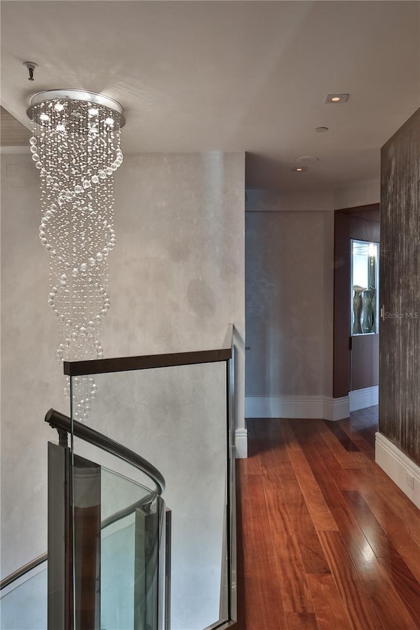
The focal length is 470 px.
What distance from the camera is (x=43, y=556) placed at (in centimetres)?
314

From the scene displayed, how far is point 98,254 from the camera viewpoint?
12.8 feet

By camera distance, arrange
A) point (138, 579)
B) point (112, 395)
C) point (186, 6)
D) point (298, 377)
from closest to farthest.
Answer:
point (112, 395) → point (138, 579) → point (186, 6) → point (298, 377)

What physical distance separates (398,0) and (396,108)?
1185 mm

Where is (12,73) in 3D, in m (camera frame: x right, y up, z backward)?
(-1.11, 1.36, -2.63)

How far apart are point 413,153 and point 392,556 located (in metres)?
2.50

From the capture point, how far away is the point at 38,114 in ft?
10.4

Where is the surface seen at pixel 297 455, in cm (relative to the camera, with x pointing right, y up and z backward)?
(77, -123, -411)

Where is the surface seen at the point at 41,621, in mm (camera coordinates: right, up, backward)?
(-1194, -2167, -3311)

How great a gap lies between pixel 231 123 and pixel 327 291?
2697mm

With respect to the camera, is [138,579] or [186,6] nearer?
[138,579]

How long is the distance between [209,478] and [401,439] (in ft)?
6.21

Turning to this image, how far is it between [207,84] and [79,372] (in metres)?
2.14

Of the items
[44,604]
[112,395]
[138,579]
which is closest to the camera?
[112,395]

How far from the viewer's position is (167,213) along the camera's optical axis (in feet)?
13.7

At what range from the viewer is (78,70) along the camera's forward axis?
260 centimetres

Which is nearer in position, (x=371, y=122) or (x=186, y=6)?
(x=186, y=6)

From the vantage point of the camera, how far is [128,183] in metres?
4.19

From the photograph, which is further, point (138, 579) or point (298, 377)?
point (298, 377)

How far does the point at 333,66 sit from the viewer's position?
8.30 feet

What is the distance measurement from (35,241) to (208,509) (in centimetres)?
309

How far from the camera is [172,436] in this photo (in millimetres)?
1719

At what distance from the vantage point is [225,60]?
8.05 feet
